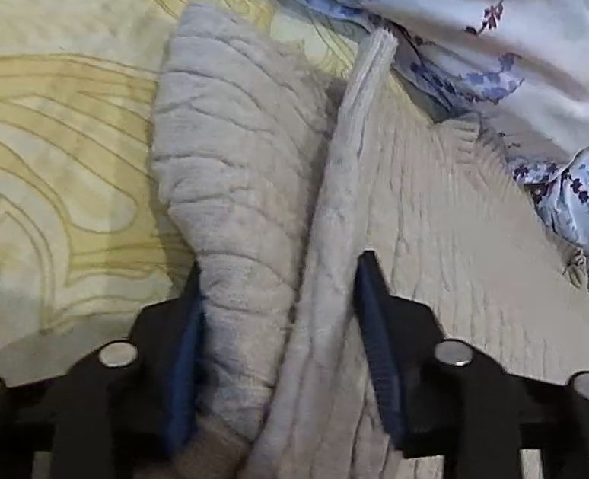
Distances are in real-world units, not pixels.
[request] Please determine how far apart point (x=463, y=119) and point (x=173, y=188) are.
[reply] The vector from point (x=463, y=119) to point (x=173, y=188) has a length of 17.4 cm.
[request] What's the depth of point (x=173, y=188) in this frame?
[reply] Point (x=173, y=188) has a depth from the camera of 11.4 cm.
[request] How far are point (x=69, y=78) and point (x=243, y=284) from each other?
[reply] The real-world distance between point (x=69, y=78) and point (x=243, y=284) is approximately 7.3 cm.
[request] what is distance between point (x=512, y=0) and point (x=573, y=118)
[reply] The real-world distance between point (x=512, y=0) and point (x=573, y=118) is approximately 9.1 cm.
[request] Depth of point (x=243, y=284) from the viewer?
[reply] In this image, the depth of point (x=243, y=284) is roughly 10.6 cm.
